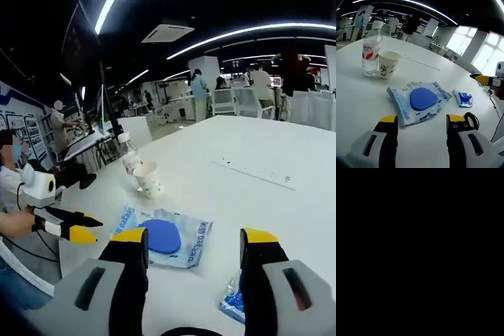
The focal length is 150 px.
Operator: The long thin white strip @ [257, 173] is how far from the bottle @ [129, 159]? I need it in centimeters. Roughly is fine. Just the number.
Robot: 36
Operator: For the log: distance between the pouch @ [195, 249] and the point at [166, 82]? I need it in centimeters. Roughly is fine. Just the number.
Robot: 599
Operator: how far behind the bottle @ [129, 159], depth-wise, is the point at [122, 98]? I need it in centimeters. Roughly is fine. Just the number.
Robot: 465
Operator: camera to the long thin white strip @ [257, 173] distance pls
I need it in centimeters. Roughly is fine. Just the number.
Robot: 36
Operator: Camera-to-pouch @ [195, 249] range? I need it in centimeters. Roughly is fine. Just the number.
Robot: 22
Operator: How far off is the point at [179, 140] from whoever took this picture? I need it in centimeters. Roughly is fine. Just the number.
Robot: 75
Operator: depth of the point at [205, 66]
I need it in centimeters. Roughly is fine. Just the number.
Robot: 462
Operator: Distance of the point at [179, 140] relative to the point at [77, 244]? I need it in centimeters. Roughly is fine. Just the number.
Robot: 64
